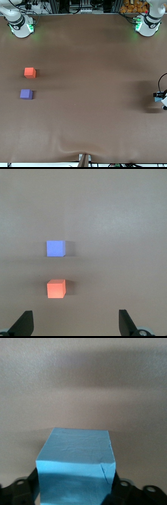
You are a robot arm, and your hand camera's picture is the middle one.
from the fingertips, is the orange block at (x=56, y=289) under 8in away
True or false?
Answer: false
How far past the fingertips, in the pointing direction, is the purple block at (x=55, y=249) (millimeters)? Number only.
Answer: 393
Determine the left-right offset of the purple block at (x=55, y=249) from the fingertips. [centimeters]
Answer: left 9.8
